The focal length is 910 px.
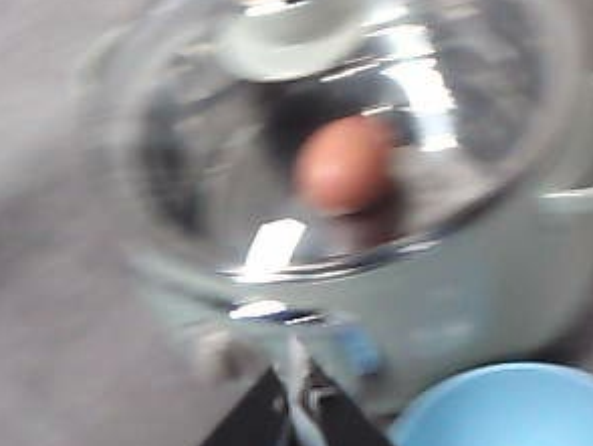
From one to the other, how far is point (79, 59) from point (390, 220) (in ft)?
1.153

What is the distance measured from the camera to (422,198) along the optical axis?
0.504 meters

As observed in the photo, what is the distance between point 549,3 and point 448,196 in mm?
126

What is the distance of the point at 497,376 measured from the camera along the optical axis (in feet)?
1.295

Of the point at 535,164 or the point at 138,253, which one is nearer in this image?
the point at 535,164

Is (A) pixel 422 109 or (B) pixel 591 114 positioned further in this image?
(A) pixel 422 109

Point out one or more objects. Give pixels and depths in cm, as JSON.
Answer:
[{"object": "brown egg", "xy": [345, 166], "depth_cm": 45.2}]

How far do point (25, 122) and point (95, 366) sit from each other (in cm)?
24.9

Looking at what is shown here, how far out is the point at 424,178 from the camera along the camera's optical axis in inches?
20.33

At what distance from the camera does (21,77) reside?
737 mm

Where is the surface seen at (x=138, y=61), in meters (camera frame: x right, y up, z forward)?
(-0.083, 0.084, 0.474)

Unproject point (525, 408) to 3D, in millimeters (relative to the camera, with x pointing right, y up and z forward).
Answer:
(101, -82, 401)

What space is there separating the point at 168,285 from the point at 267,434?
295 millimetres

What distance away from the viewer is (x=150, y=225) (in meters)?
0.406

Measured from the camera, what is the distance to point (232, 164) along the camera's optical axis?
50.9cm

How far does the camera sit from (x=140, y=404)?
50.7cm

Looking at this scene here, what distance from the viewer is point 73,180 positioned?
2.102 ft

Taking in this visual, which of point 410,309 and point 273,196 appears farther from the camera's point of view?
point 273,196
